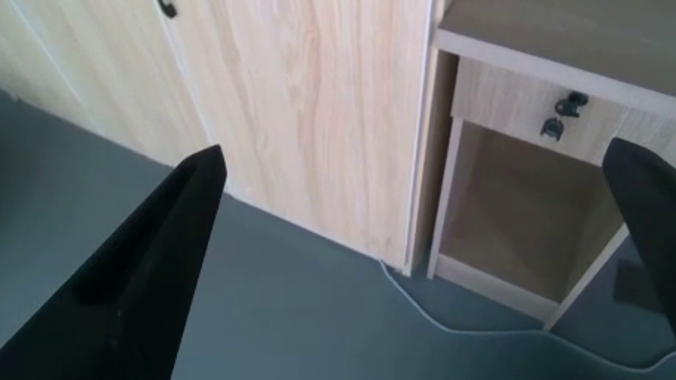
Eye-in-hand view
Input: The point at (658, 352) farther than the point at (403, 91) by? I need it in cm. Leave out the unit.
Output: 32.6
Input: The point at (352, 214) is how far from the camera? I need it in cm. Leave out the unit.
Output: 91.5
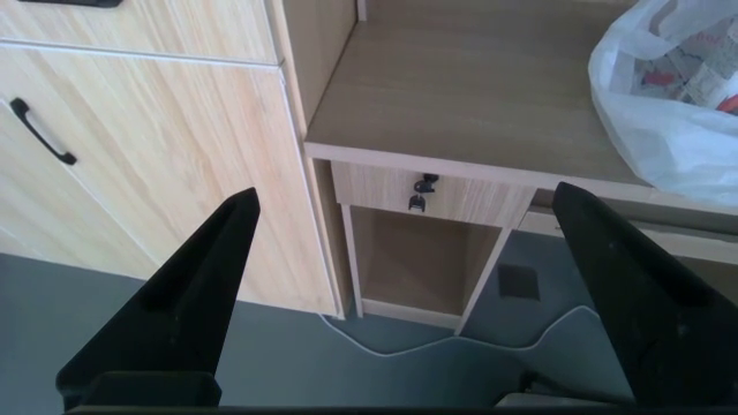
Input: The point at (438, 271) farther than the point at (492, 142) by? I need it in cm. Leave out the unit.
Output: 48.7
Input: The point at (383, 326) is how far from the camera? I need it in cm. Leave out the unit.
Output: 102.1
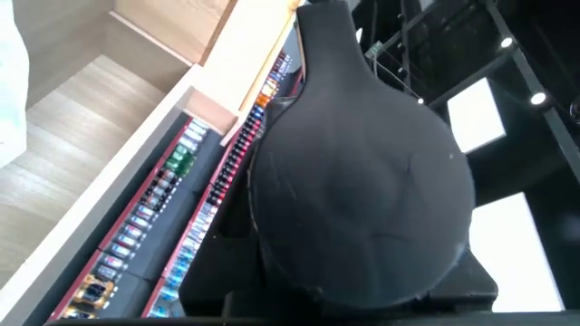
Input: The point at (241, 112) farther than the point at (20, 56) by? I need it in cm. Leave out the unit.
Output: 45.1
Input: The point at (120, 23) is how far from the camera? I need it in cm. Leave out the unit.
Output: 75.4
